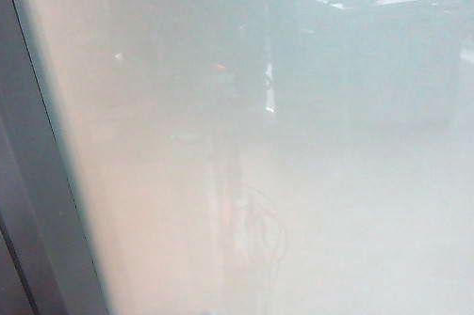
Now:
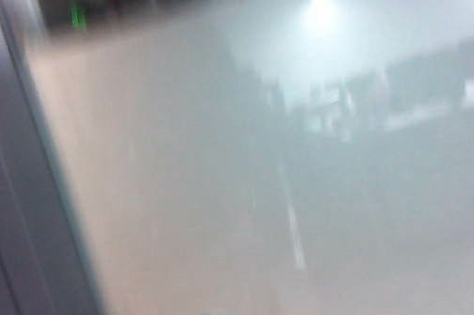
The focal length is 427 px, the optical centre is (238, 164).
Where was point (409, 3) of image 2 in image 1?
out of view
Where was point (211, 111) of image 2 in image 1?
out of view
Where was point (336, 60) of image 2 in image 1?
out of view
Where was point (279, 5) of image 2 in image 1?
out of view
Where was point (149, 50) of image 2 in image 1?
out of view
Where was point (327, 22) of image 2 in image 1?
out of view
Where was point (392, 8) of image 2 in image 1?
out of view
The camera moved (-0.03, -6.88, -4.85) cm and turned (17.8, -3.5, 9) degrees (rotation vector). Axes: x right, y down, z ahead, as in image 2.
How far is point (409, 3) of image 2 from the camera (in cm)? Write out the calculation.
Same point in image 1: out of view, so can't triangulate
Estimated depth ≈ 42.7 cm
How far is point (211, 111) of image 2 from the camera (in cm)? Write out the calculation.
Same point in image 1: out of view, so can't triangulate
Estimated depth ≈ 42.9 cm
